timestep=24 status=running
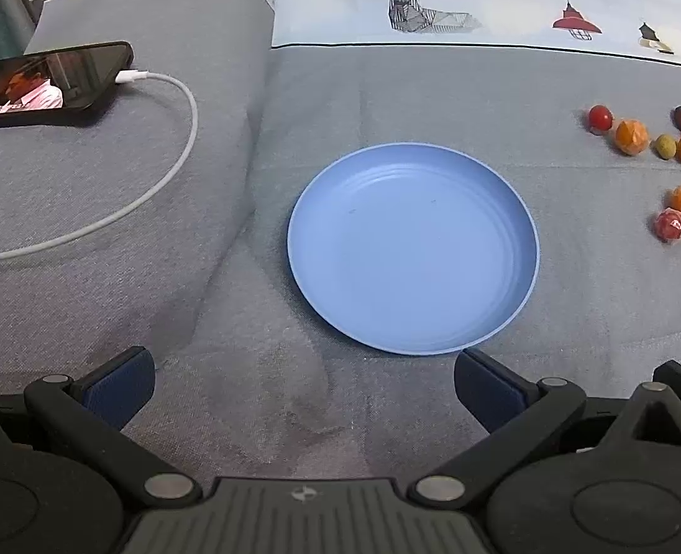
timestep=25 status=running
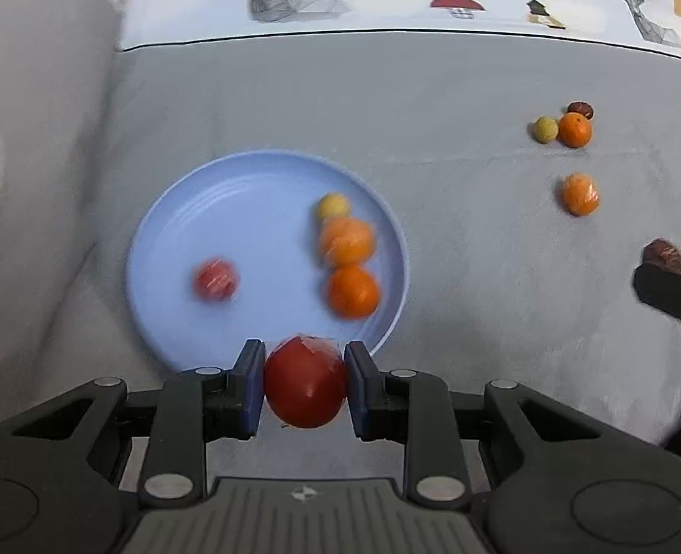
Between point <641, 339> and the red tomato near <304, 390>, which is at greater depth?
Point <641, 339>, it's more distant.
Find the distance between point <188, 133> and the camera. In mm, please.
402 mm, roughly.
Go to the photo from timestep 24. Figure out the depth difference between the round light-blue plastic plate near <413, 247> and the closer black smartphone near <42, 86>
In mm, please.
My estimate is 116 mm.
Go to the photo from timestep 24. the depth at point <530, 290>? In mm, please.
It's roughly 329 mm from the lens.
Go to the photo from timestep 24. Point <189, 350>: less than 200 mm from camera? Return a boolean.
False
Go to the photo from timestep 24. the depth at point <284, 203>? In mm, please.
It's 408 mm away.
